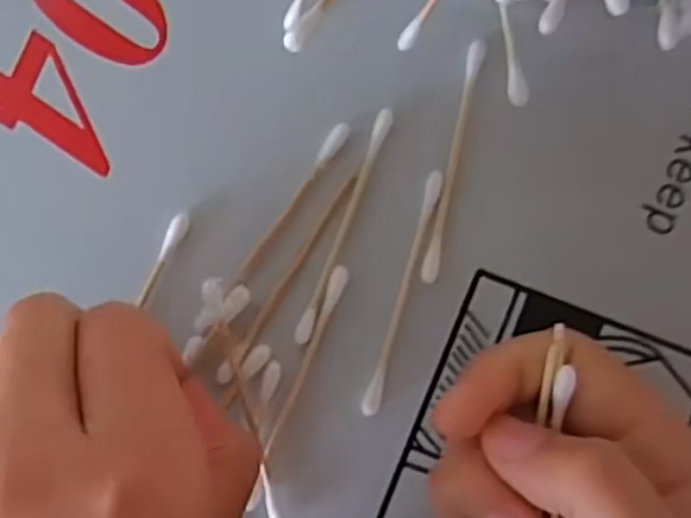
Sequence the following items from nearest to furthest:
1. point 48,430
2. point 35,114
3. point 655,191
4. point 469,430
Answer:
1. point 48,430
2. point 469,430
3. point 35,114
4. point 655,191

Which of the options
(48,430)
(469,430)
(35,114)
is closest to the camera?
(48,430)

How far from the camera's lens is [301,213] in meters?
0.234

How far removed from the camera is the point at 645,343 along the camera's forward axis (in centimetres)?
24.8

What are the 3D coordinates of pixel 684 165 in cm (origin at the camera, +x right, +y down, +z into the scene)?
(10.3, -2.8, 25.0)

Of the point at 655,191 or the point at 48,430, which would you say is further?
the point at 655,191

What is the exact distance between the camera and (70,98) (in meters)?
0.228

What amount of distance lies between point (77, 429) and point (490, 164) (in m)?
0.140

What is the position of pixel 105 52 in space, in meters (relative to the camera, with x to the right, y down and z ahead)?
(-0.067, -0.058, 0.229)

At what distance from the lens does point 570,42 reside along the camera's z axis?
0.807 ft

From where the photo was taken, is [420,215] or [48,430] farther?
[420,215]

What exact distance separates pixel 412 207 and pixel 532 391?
6.5 centimetres

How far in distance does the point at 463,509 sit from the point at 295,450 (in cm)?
5.5

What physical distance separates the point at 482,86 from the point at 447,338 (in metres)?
0.075

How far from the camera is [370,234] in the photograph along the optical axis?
0.235 m

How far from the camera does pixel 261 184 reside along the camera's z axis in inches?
9.28

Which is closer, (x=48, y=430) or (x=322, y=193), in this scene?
(x=48, y=430)

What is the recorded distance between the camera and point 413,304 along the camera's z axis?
0.237 metres

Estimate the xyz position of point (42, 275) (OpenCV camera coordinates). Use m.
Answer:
(-0.084, 0.004, 0.227)

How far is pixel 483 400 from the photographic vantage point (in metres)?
0.196

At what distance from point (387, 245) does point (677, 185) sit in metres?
0.092

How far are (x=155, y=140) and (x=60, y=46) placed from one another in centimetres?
3.6

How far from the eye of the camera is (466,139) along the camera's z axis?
0.240 m
